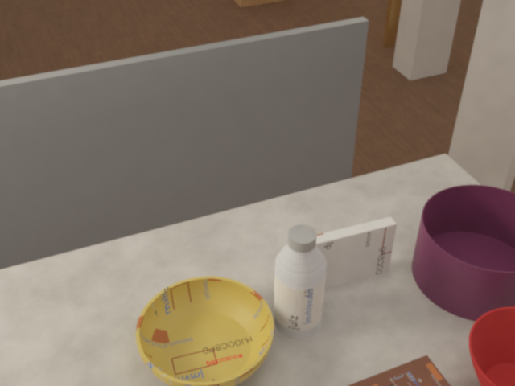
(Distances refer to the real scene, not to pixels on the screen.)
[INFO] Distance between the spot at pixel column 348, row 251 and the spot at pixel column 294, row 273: 12 cm
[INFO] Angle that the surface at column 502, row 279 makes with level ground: 90 degrees
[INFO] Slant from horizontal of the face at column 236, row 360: 0 degrees
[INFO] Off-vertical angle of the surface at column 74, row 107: 0 degrees
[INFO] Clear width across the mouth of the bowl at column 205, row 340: 14 cm
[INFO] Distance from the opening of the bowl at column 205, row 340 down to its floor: 4 cm
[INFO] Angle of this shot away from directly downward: 52 degrees
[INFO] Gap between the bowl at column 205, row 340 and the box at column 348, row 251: 6 cm
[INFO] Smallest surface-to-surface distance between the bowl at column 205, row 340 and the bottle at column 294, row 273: 1 cm
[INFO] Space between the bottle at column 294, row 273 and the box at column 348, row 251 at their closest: 1 cm
